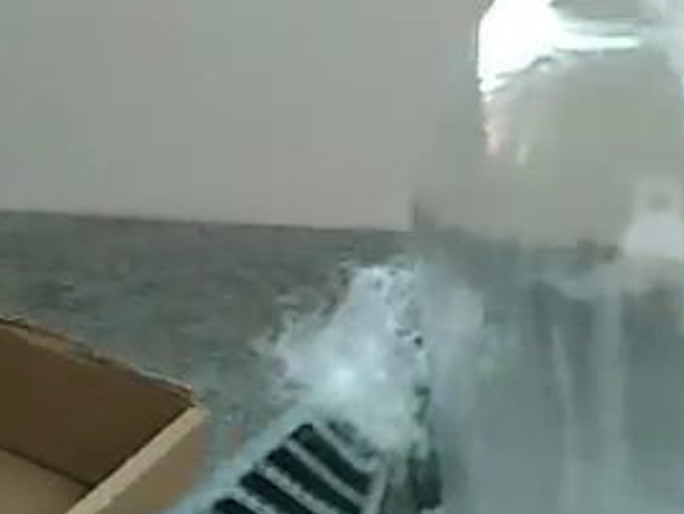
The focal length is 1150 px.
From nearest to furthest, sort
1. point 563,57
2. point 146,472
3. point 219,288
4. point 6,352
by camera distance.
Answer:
point 563,57 → point 146,472 → point 6,352 → point 219,288

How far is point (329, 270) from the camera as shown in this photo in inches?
18.32

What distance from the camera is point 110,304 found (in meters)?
0.42

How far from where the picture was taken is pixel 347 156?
19.18 inches

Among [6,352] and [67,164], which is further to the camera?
[67,164]

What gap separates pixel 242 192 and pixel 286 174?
0.02 meters

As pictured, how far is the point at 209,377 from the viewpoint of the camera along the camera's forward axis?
0.39 metres

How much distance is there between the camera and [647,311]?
9.6 centimetres

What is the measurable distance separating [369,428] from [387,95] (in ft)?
1.22

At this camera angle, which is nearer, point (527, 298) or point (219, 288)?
point (527, 298)

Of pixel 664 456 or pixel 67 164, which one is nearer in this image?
pixel 664 456

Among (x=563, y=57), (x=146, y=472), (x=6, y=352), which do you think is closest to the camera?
(x=563, y=57)

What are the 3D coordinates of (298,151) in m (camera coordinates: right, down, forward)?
(-0.018, -0.044, 0.482)

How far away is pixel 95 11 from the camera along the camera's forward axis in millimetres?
443

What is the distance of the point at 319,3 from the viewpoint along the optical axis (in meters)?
0.45

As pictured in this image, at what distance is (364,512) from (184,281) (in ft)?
1.12

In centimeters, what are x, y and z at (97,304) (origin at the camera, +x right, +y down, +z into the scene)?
(-8.4, 1.6, 42.1)

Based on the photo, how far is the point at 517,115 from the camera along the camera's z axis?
9.7cm

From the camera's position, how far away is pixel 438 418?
0.12 metres

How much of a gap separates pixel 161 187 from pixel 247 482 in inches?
14.96

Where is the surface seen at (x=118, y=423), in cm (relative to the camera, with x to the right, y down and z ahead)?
(-5.9, 4.4, 32.3)

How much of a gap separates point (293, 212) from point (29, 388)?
18.1 cm

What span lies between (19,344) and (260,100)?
0.17m
